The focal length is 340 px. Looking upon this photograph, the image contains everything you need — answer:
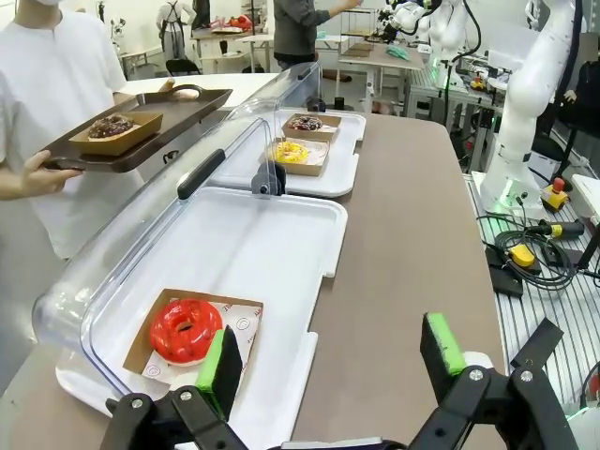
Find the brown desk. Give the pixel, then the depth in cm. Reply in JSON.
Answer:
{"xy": [403, 234], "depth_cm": 57.2}

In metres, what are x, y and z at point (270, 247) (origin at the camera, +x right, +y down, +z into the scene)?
(-0.046, 0.027, 0.542)

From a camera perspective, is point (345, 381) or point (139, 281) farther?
point (139, 281)

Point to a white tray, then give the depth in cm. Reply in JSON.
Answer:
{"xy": [281, 234], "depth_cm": 56.3}

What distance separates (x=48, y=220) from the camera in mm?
638

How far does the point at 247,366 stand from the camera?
374 mm

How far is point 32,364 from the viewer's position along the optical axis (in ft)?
1.174

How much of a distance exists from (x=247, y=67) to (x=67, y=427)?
13.219 ft

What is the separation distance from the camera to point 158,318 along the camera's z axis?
390 mm

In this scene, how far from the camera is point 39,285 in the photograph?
1634 mm

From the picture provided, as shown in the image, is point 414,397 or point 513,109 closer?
point 414,397

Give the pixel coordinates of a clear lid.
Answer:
[112,281]

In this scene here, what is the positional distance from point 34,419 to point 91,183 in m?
0.525

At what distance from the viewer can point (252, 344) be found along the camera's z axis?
1.285ft

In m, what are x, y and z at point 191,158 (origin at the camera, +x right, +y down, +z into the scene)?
(-0.133, -0.088, 0.401)

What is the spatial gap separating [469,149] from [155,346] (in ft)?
8.948

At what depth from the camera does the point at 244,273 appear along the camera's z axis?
1.626 feet

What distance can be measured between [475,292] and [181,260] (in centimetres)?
46.2

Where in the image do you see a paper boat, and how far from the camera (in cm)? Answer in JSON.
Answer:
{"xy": [246, 314], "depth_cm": 41.8}

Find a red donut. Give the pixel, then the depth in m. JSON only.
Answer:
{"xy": [185, 329], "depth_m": 0.383}

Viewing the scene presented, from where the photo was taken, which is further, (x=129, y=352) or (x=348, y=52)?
(x=348, y=52)

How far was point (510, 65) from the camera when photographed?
198.1cm
